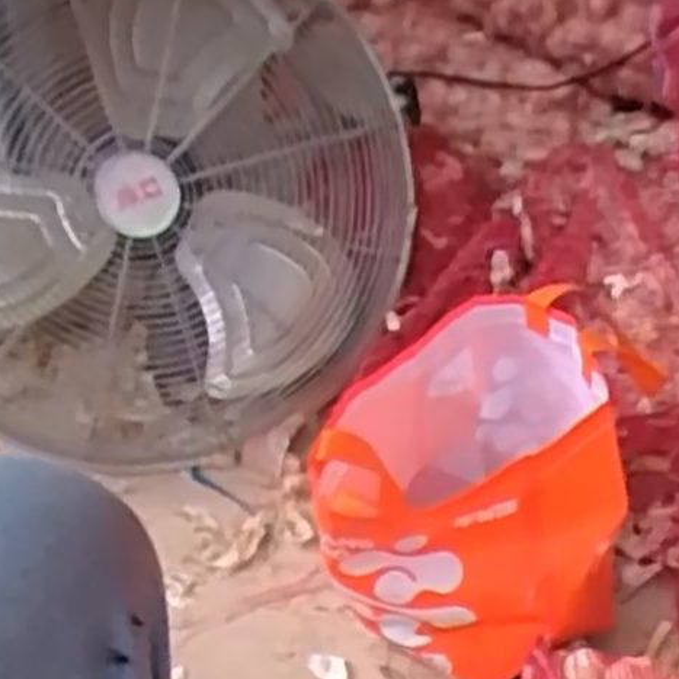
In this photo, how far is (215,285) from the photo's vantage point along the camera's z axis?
110.9 centimetres

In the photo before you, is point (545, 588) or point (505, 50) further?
point (505, 50)

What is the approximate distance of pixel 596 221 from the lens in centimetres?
110.7

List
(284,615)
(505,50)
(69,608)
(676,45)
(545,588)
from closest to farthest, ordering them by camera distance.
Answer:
(69,608) → (545,588) → (284,615) → (676,45) → (505,50)

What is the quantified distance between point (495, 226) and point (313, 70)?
10.59 inches

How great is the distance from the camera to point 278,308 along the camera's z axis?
112.3 cm

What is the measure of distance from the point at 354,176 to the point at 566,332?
342 mm

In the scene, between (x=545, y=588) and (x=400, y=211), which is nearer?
(x=545, y=588)

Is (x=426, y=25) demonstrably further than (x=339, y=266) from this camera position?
Yes

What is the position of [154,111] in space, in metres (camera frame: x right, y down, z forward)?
(-0.180, -0.222, 1.078)

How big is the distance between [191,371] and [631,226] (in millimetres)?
475

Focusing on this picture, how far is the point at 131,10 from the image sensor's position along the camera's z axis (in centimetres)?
107.1

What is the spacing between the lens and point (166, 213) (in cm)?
102.5

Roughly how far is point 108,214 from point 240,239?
0.441 ft

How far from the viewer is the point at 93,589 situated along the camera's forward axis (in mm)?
364

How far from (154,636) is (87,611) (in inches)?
1.42

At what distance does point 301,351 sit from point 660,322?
35.4 centimetres

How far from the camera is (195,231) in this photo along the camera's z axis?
1.102 metres

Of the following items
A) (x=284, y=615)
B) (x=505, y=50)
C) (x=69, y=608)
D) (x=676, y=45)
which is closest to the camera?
(x=69, y=608)

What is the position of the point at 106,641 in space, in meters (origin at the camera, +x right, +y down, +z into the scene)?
(-0.079, 0.102, 0.361)

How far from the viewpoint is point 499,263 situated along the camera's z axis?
1093 millimetres

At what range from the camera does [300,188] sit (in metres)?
1.087

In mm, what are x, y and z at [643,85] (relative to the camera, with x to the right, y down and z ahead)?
(325, -271, 1177)
